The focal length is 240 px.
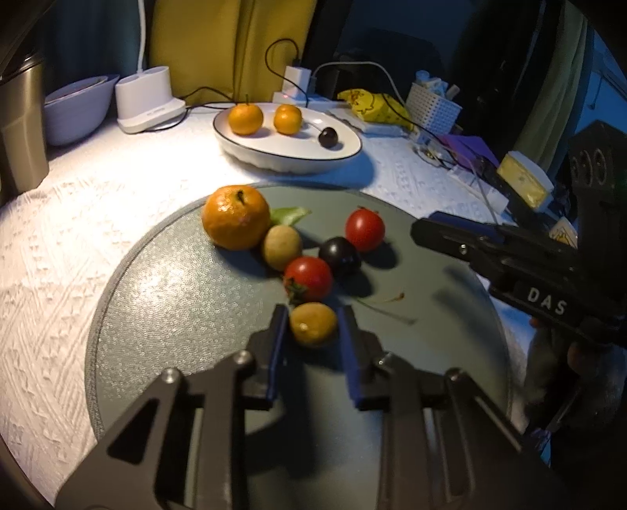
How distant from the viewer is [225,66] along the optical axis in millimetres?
293

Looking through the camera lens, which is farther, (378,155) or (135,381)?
(378,155)

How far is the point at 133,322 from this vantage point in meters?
0.103

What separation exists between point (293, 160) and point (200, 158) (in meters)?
0.105

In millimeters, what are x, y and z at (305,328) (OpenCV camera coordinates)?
(-3, 35, 110)

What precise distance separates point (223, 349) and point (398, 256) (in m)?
0.147

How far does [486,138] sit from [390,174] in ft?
2.818

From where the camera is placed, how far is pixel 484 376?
0.425ft

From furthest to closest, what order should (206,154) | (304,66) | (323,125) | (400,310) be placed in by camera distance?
1. (304,66)
2. (323,125)
3. (206,154)
4. (400,310)

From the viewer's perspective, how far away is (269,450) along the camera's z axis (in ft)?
0.272

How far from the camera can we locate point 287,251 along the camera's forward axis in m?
0.138

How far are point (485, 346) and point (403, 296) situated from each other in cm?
9.0

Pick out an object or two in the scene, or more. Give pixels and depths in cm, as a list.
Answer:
- round grey mat (176, 314): 11.5 cm
- dark plum (339, 256): 14.5 cm

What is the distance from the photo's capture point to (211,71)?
0.957 feet

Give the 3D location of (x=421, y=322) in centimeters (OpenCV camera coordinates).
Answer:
(7.7, 4.8, 15.1)

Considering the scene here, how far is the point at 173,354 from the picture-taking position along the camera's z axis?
0.331 ft

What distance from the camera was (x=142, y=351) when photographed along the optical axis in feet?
0.312

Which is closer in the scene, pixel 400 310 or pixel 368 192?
pixel 400 310
